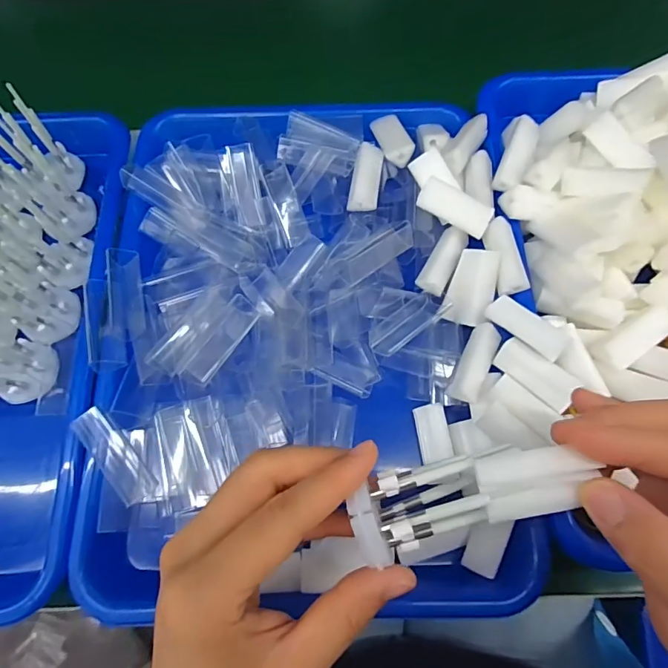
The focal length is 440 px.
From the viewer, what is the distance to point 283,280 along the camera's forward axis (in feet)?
0.93

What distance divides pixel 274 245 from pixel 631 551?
0.786ft

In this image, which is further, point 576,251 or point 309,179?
point 309,179

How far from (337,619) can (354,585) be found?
0.042 feet

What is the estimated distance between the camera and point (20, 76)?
44.33 inches

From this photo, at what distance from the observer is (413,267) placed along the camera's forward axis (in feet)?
0.98

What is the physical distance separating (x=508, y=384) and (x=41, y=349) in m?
0.29

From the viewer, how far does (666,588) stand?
5.63 inches

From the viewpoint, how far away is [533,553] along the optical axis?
228 millimetres

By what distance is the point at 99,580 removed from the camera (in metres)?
0.23

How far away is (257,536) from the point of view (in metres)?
0.15

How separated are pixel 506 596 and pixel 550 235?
20.2 centimetres

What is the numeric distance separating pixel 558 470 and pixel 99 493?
226mm

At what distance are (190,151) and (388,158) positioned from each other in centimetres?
14.1

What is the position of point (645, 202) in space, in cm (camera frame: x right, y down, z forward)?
(17.9, -7.6, 25.6)

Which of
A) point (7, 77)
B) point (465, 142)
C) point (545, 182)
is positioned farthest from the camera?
point (7, 77)

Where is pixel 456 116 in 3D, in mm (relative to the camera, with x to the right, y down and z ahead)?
(88, -156, 319)

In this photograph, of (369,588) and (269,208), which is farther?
(269,208)

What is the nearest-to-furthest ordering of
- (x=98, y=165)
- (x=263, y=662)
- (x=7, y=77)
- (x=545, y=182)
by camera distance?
(x=263, y=662), (x=545, y=182), (x=98, y=165), (x=7, y=77)

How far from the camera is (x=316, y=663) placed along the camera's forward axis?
0.16 meters

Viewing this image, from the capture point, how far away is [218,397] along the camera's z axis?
0.26 metres

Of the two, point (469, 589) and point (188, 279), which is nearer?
point (469, 589)

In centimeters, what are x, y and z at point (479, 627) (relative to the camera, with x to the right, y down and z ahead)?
(12.4, 25.0, 38.0)
